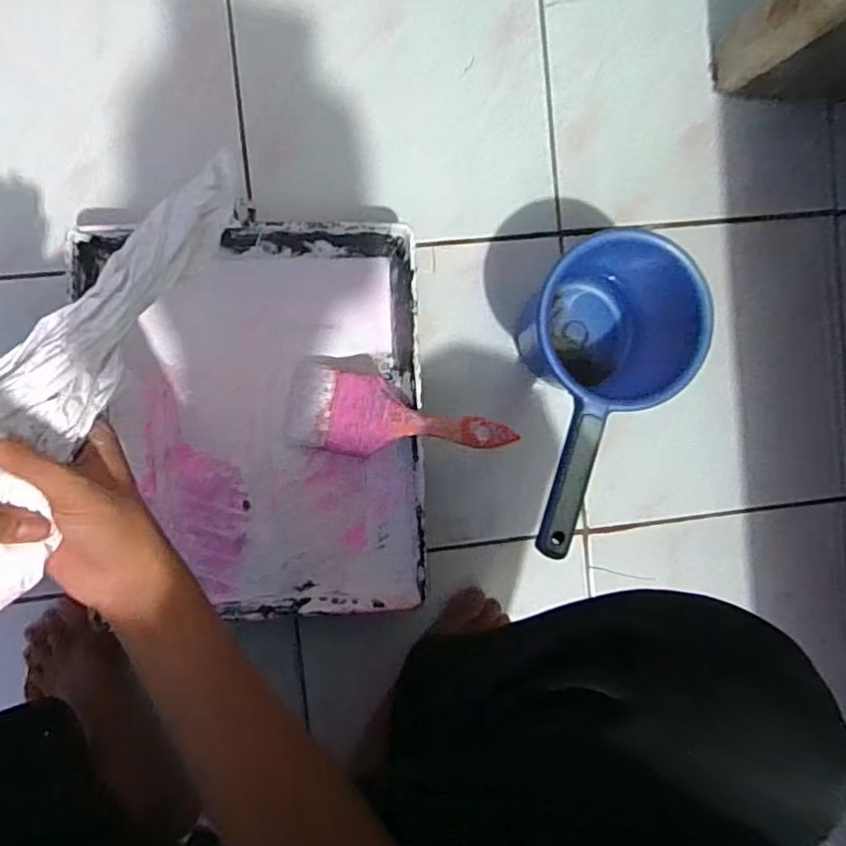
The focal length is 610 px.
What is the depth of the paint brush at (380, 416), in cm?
54.0
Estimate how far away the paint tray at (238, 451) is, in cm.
56.4
